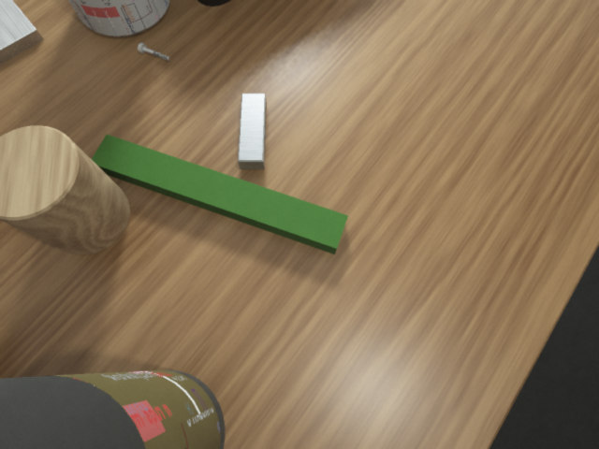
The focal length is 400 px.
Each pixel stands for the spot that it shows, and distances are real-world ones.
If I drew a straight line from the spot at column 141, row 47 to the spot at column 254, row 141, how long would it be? 12.4 centimeters.
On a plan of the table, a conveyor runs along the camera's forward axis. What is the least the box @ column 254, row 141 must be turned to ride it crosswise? 90°.
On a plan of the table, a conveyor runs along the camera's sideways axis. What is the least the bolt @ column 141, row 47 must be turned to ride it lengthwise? 25°.
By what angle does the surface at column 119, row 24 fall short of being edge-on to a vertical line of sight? 0°.
